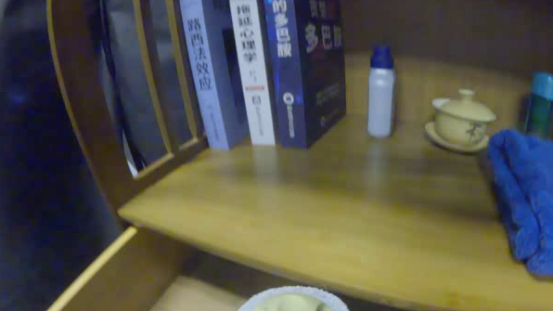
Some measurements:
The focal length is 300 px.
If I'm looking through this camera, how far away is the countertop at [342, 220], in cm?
23.1
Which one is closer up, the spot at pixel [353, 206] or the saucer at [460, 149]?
spot at pixel [353, 206]
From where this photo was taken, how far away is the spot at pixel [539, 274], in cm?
13.6
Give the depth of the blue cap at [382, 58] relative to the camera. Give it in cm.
34.6
